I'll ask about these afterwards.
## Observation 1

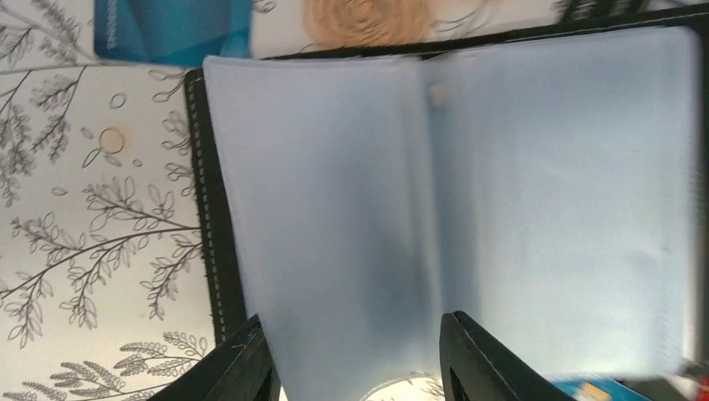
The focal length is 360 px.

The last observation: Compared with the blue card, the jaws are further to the right in the image.
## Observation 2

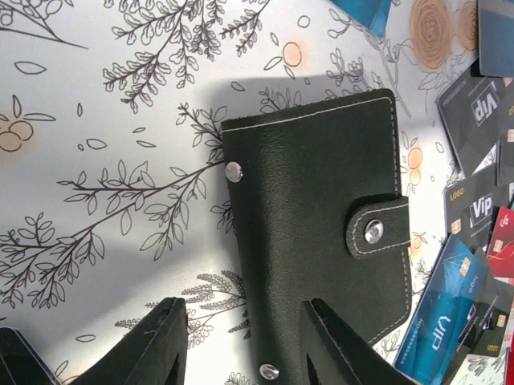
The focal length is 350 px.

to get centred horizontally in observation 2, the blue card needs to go left.
